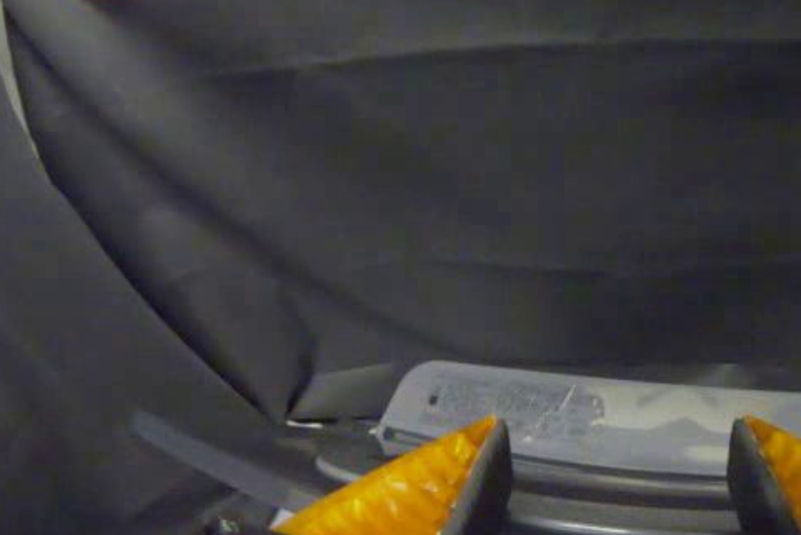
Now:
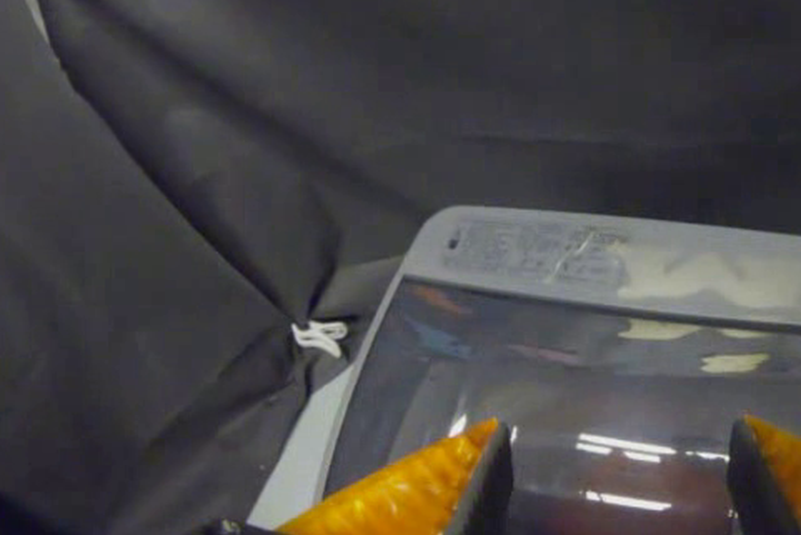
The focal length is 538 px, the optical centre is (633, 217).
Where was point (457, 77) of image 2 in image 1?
[431, 205]
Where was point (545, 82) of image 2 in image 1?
[519, 213]
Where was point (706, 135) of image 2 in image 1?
[681, 262]
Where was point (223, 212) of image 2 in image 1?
[201, 313]
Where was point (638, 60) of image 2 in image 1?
[612, 193]
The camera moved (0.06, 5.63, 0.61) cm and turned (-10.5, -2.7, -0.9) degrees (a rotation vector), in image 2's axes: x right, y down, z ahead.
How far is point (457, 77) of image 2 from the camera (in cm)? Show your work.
Match in image 1: (431, 205)
Lens distortion: too large to triangulate
Estimated depth ≈ 55.9 cm
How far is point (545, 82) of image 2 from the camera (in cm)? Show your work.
Match in image 1: (519, 213)
Lens distortion: too large to triangulate
Estimated depth ≈ 56.3 cm
